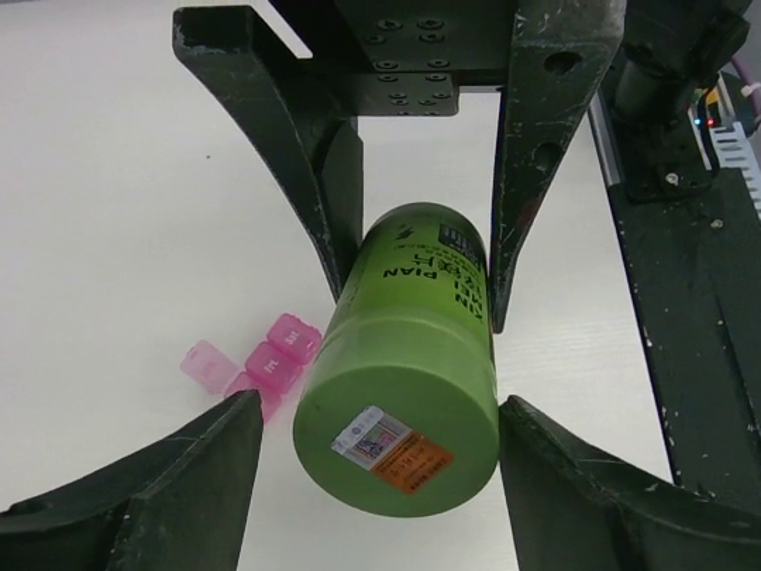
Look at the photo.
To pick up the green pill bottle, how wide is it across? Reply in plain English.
Around 4.4 cm across.
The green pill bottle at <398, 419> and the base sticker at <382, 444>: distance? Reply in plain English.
Somewhere around 0.9 cm.
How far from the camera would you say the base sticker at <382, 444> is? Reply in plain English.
Depth: 13.0 cm.
